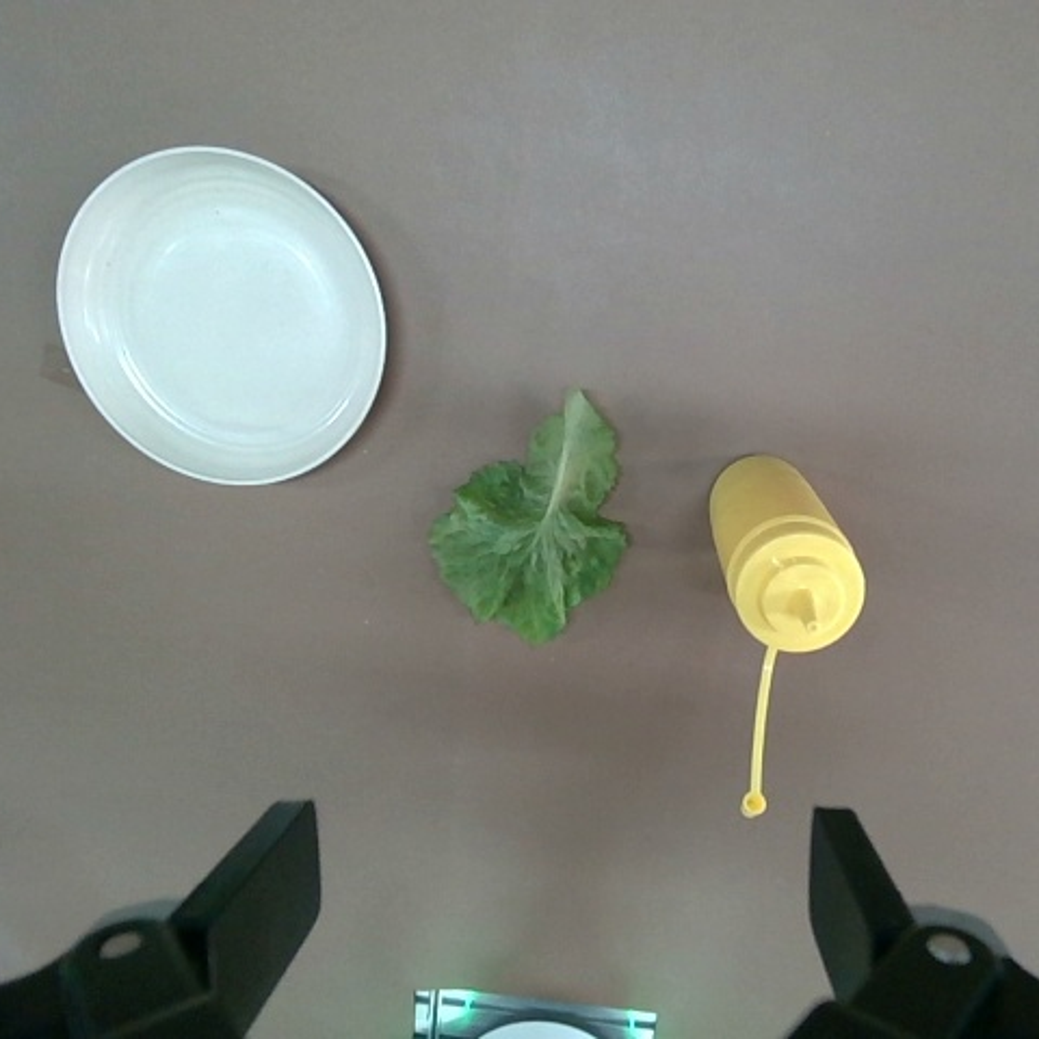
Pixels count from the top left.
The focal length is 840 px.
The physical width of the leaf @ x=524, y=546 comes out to 14 centimeters.
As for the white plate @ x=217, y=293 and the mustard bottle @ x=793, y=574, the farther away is the white plate.
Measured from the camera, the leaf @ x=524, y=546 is 55 centimeters away.
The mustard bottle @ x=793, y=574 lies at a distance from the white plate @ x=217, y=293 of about 39 centimeters.
